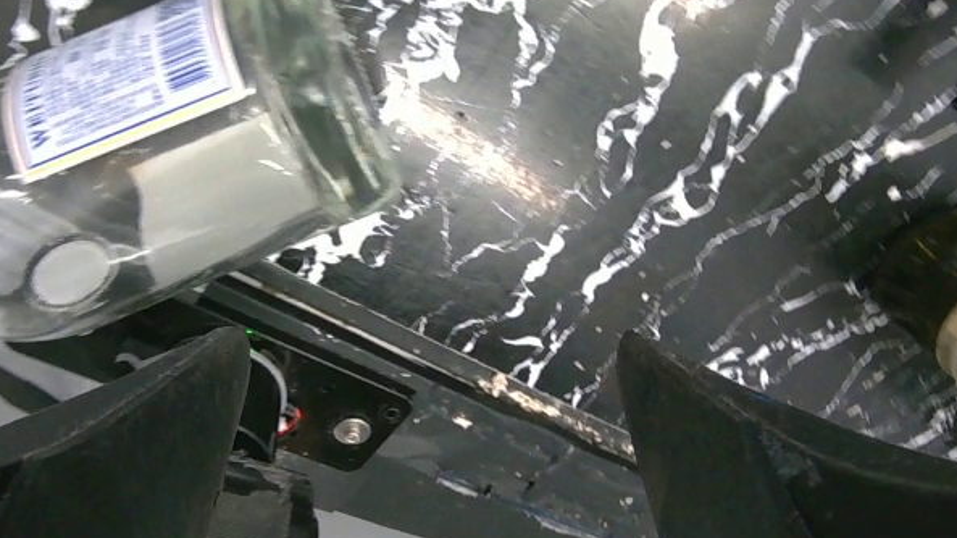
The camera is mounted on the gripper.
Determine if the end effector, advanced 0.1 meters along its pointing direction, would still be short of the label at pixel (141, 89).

no

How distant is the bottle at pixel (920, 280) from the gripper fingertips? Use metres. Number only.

0.292

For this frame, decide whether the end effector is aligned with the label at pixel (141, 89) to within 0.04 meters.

no

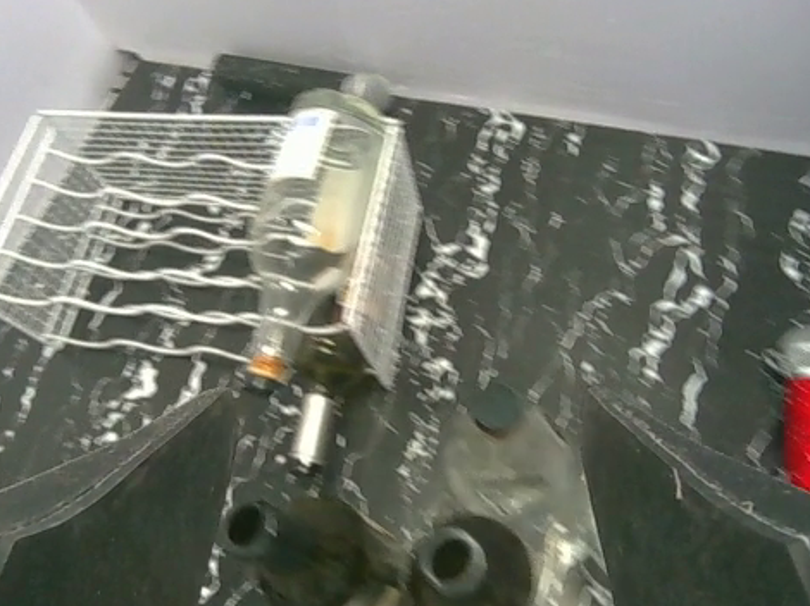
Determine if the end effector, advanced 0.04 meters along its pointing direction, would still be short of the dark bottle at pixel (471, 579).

no

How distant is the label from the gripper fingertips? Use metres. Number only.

0.422

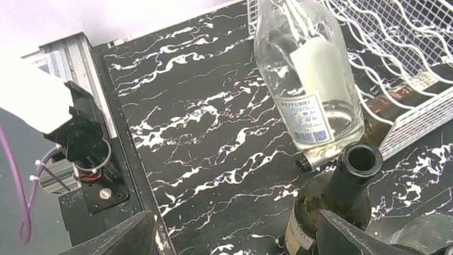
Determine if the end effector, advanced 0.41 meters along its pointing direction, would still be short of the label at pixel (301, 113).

no

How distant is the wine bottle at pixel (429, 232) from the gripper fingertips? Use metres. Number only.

0.280

